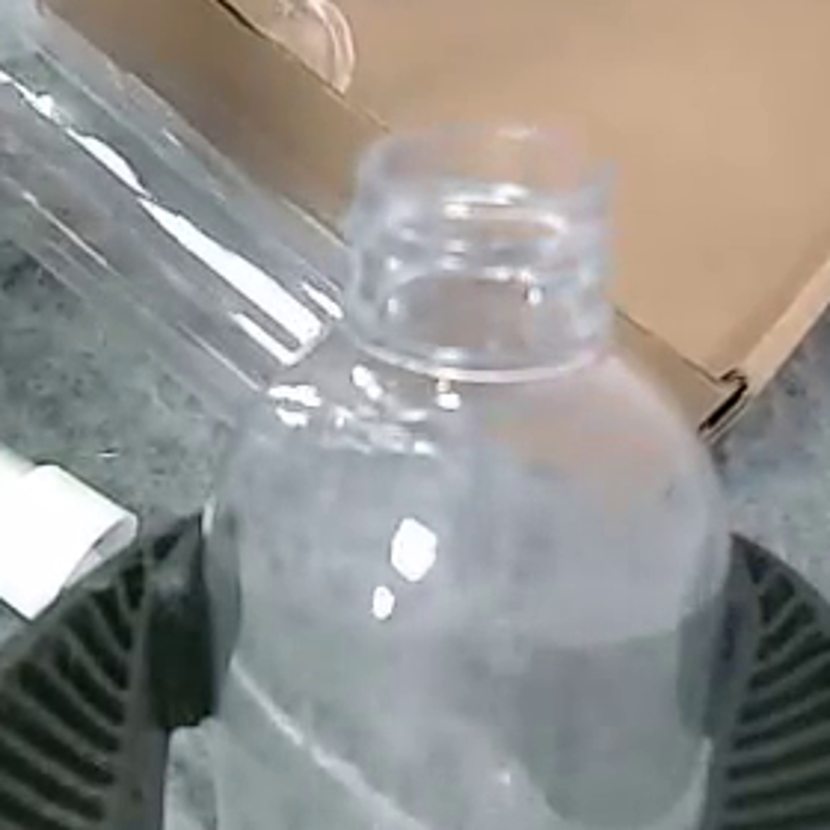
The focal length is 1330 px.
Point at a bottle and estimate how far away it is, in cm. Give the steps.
Location: (466, 523)
Edge pixels: (211, 592), (718, 592)
Span in the image = 718 − 211 = 507 px
True span ≈ 4.6 cm
Depth = focal length × true span / span in the image = 1330 × 4.6 / 507 = 12.1 cm
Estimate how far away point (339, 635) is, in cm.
11.8
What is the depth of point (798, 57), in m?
0.30
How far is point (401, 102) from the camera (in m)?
0.28
